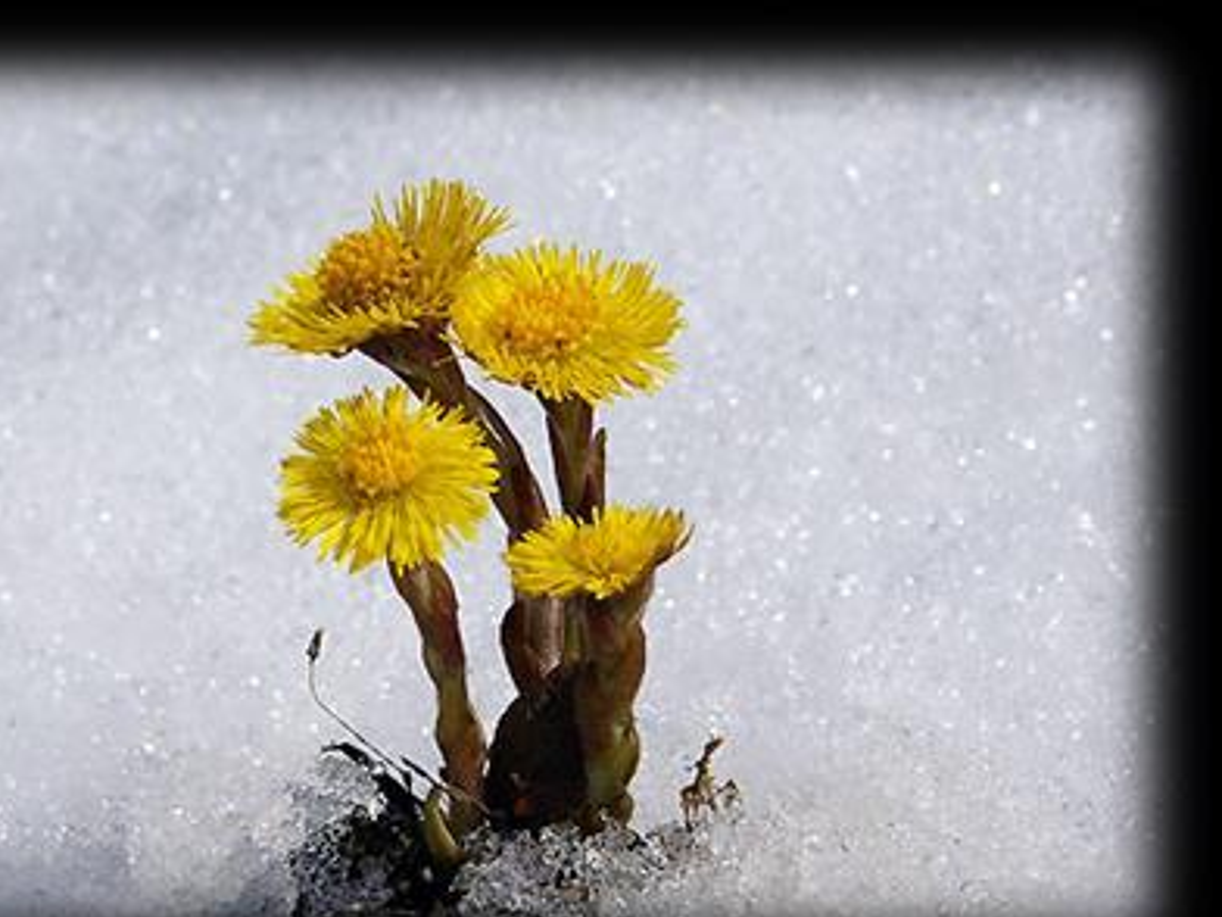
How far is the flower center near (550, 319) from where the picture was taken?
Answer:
Its depth is about 17.9 in.
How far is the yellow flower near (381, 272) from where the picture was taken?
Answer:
Its depth is about 18.2 in.
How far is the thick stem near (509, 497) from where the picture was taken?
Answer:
Its depth is about 18.6 in.
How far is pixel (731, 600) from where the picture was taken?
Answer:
Its depth is about 22.3 in.
